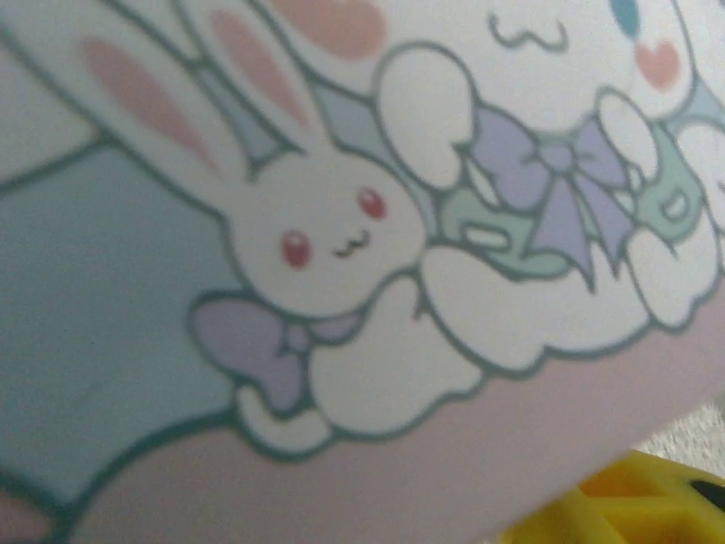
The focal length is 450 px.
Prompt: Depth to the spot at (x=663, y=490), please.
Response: 6.1 cm

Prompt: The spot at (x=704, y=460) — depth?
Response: 17.0 cm

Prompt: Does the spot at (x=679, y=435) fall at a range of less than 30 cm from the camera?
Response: Yes

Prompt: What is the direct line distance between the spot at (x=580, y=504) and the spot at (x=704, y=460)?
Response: 15.9 cm

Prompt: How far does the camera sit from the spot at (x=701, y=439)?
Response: 17.2 cm

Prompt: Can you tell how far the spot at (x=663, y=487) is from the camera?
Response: 6.1 cm

